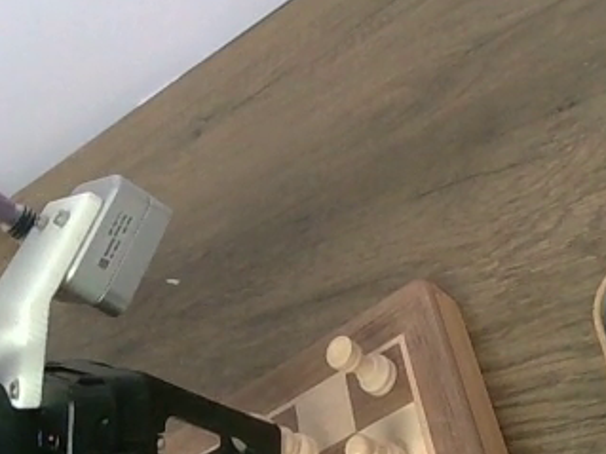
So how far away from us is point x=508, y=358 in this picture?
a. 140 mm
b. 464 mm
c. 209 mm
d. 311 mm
d. 311 mm

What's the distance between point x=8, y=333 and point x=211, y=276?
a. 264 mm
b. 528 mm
a. 264 mm

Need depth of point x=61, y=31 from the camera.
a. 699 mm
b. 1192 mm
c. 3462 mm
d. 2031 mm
a. 699 mm

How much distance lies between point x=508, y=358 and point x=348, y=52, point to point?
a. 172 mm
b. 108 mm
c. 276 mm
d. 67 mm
c. 276 mm

